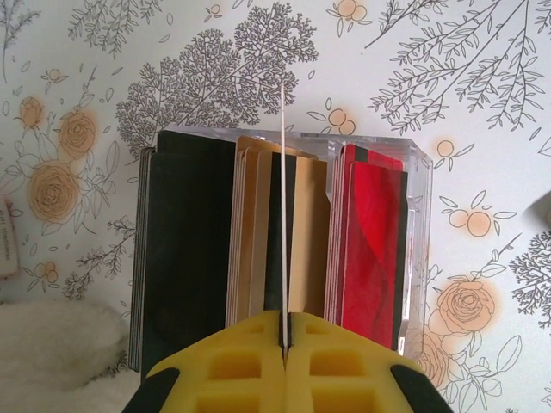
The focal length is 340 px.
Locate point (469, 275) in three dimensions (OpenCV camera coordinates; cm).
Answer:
(9.8, 3.5, 17.1)

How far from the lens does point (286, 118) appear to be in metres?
0.190

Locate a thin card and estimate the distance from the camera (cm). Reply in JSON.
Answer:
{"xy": [309, 232], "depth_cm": 14.4}

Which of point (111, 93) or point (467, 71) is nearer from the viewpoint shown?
point (467, 71)

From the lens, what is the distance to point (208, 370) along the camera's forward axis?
6.8 cm

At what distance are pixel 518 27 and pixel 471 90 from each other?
38 mm

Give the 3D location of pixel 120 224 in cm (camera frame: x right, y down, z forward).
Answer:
(-9.9, 1.1, 20.8)

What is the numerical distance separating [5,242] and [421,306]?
0.256 metres

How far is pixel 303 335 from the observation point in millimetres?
75

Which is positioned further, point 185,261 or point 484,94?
point 484,94

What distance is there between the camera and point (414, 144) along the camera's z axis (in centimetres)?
16.9

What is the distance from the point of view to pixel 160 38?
20.5 centimetres

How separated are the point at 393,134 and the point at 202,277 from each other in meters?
0.123

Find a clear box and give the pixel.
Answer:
[419, 215]

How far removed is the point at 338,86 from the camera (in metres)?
0.185

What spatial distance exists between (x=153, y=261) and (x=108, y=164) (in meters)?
0.119

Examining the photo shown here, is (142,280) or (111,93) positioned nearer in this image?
(142,280)

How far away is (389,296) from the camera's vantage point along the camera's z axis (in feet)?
0.483

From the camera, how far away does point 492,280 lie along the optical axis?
169mm
